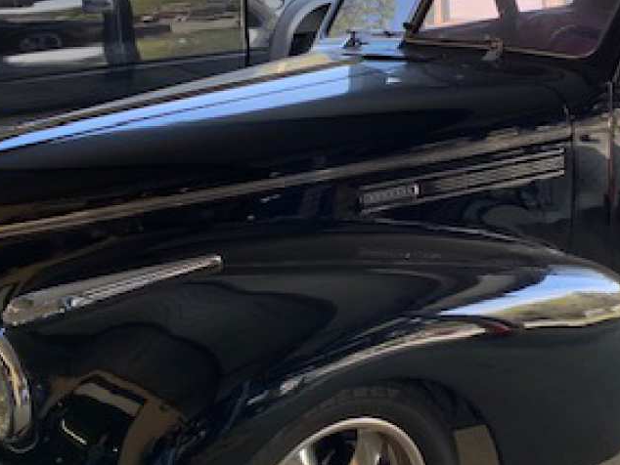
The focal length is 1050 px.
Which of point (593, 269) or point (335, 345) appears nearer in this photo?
point (335, 345)

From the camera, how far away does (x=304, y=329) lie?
2.19 meters

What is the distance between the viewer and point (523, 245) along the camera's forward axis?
272 centimetres

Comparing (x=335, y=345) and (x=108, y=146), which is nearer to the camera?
(x=335, y=345)

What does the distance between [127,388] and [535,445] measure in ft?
3.41

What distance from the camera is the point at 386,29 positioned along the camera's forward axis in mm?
3767

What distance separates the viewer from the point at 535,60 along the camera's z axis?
10.7 ft

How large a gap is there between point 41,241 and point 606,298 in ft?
4.51

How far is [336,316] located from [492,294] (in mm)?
445

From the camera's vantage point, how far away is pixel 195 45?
793 centimetres

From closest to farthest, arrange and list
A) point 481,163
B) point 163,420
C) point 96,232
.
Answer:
point 163,420 < point 96,232 < point 481,163

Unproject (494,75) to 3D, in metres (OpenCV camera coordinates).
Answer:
(0.56, -0.48, 3.14)

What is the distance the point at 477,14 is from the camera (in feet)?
11.7

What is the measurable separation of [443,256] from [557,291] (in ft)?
1.05

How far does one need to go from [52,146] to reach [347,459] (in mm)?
1058

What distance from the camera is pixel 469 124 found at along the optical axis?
2.89m

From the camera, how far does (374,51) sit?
3.64 m

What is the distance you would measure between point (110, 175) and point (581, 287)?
118 centimetres

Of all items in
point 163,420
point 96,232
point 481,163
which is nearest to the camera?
point 163,420

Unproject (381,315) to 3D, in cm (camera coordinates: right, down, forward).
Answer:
(16, 18, 228)

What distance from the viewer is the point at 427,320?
2327mm

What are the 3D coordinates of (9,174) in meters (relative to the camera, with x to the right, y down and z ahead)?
(-0.69, -0.14, 2.53)

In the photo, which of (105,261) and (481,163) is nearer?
(105,261)
